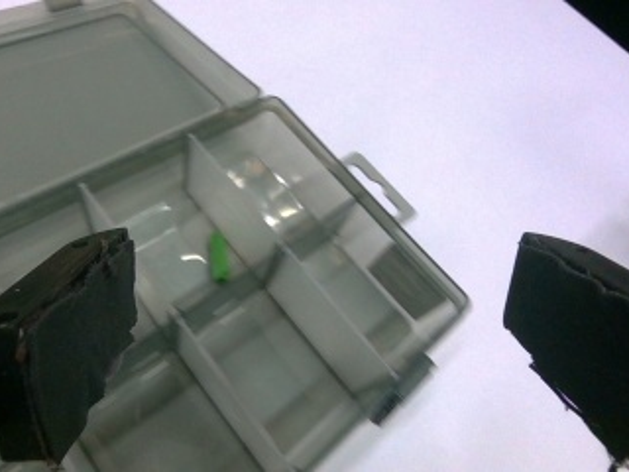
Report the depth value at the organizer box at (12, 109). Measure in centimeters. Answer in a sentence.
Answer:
It's about 19.7 cm away.
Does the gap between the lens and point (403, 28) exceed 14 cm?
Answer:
yes
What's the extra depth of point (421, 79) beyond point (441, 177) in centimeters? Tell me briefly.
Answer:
by 4.1 cm
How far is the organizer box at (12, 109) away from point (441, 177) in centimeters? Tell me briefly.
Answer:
About 23.6 cm.
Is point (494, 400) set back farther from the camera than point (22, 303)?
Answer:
yes
